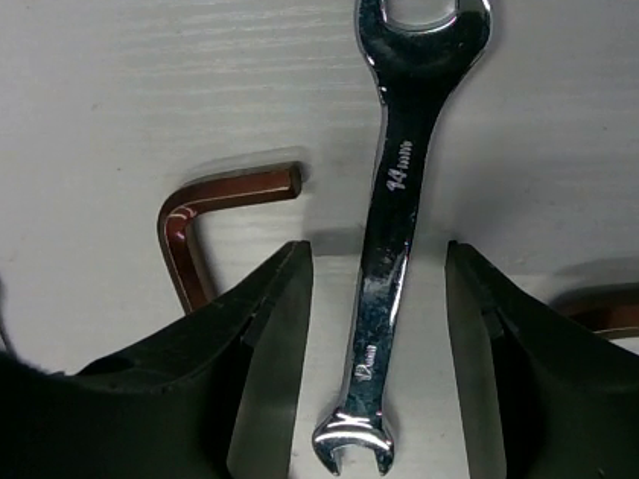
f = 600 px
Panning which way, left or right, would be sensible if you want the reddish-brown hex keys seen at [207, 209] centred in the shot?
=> left
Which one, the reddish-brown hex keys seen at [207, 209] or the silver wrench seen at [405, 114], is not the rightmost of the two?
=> the reddish-brown hex keys
